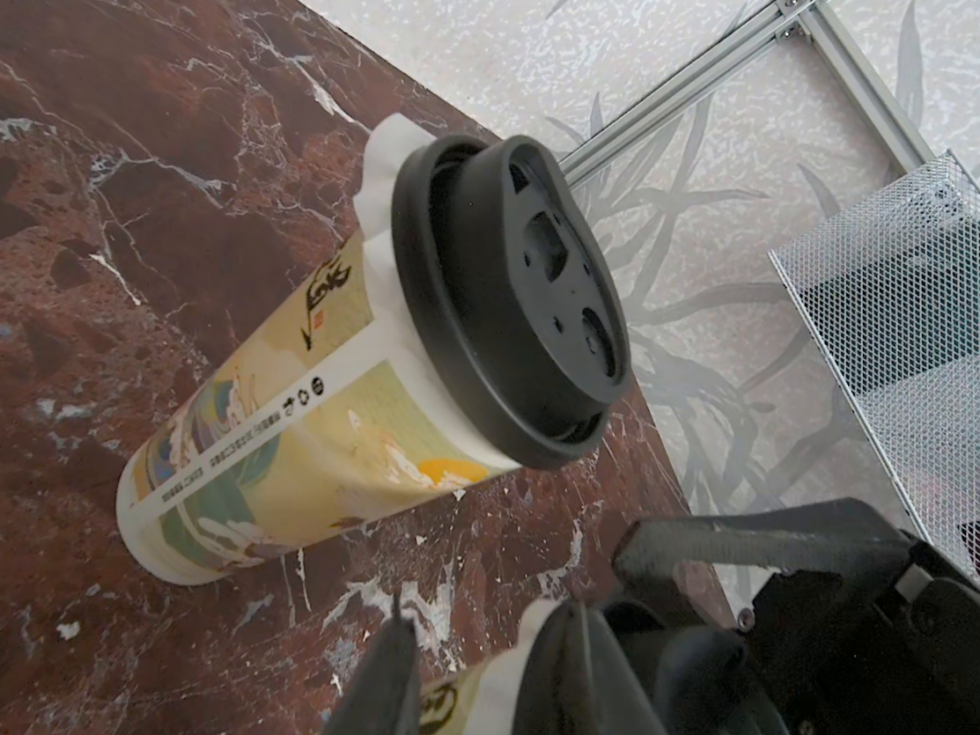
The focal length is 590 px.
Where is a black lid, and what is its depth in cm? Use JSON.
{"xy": [512, 297], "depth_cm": 12.8}
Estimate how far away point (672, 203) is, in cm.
81.7
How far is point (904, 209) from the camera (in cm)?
57.6
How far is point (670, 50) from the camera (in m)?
0.770
